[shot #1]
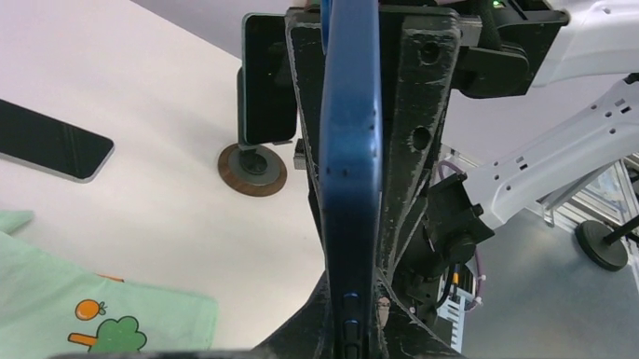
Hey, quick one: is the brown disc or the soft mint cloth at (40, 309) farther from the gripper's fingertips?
The brown disc
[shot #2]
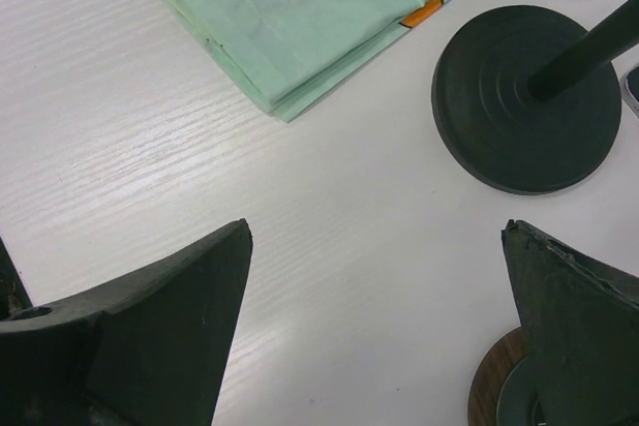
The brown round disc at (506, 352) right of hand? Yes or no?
Yes
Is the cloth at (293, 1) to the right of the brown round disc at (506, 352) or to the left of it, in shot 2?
Left
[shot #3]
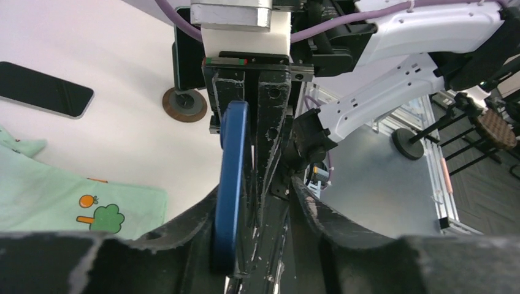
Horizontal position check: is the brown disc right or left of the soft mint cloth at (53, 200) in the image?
Right
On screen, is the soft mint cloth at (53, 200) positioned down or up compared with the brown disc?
Down
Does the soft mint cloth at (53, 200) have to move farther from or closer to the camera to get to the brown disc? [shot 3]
Farther
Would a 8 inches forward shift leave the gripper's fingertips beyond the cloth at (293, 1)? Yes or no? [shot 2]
Yes
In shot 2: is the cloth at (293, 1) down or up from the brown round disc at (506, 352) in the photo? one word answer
Up
